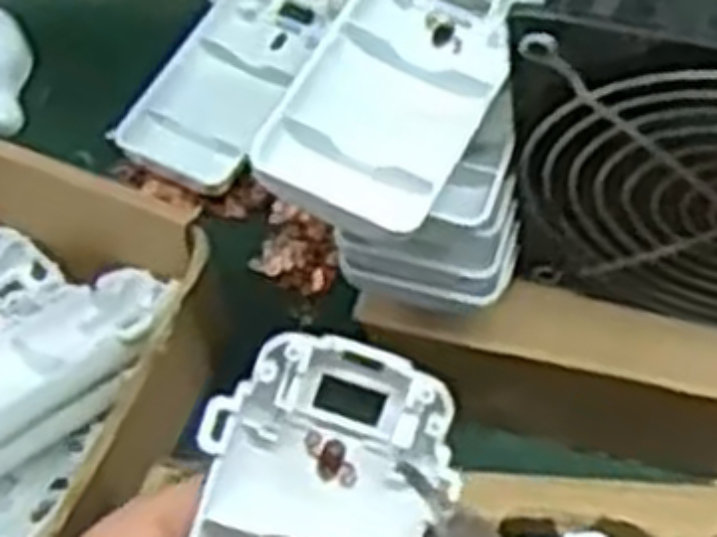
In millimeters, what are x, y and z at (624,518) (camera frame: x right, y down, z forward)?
(67, 63, 367)

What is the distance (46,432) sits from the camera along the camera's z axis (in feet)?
1.386

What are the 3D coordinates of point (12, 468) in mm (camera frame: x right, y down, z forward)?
(-98, 57, 420)

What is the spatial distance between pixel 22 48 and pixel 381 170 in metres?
0.234

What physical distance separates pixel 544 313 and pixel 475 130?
7.8 centimetres

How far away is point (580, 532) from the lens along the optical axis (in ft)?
1.201

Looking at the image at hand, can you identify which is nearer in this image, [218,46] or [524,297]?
[524,297]

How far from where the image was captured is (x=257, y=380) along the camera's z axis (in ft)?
0.971

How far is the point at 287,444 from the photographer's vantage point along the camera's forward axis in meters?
0.307

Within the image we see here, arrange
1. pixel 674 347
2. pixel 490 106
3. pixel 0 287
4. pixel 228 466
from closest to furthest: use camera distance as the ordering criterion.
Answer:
pixel 228 466, pixel 490 106, pixel 674 347, pixel 0 287

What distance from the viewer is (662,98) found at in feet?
1.097

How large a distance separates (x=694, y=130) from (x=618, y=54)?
28mm

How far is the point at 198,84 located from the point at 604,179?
19.9cm

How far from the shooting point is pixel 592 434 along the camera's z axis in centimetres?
45.1

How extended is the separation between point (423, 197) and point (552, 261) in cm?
7.6

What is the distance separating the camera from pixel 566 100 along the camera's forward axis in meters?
0.343

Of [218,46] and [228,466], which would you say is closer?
[228,466]

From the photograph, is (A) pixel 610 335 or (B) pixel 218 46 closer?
(A) pixel 610 335

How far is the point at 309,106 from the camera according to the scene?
35.9cm

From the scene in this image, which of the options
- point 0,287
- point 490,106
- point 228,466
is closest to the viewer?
point 228,466

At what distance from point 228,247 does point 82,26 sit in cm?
11.7

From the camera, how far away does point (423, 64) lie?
14.62 inches

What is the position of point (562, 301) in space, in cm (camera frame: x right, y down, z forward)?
(5.9, 0.9, 41.7)
